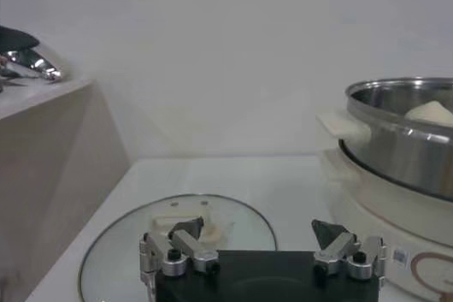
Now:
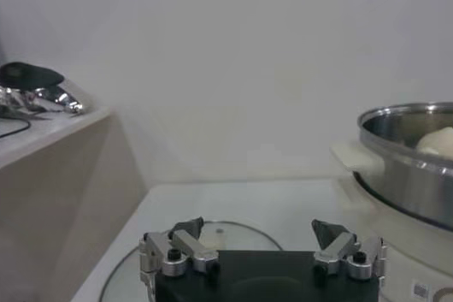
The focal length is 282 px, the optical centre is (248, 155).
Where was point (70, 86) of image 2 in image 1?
[46, 51]
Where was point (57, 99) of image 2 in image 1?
[33, 65]
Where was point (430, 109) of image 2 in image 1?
[417, 84]
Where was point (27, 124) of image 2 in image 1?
out of view
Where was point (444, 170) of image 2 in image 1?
[430, 136]
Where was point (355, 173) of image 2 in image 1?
[340, 141]
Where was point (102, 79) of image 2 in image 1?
[81, 46]
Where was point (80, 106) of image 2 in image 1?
[58, 73]
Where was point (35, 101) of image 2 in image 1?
[8, 66]
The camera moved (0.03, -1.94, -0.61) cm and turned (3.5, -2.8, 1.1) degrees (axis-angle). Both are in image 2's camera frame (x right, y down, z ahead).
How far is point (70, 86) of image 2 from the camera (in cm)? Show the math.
Match in image 1: (46, 51)
Lens distortion: small
With the camera's turn undone = (46, 51) rotated by (-3.5, 2.8, -1.1) degrees = (68, 77)
Disparity in y = 77 - 86 = -9 px, too small to triangulate
Estimated depth ~ 63.1 cm
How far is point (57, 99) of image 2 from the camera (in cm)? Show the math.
Match in image 1: (33, 65)
Lens distortion: small
With the camera's turn undone = (33, 65) rotated by (-3.5, 2.8, -1.1) degrees = (56, 90)
Disparity in y = 90 - 99 = -9 px, too small to triangulate
Estimated depth ~ 60.4 cm
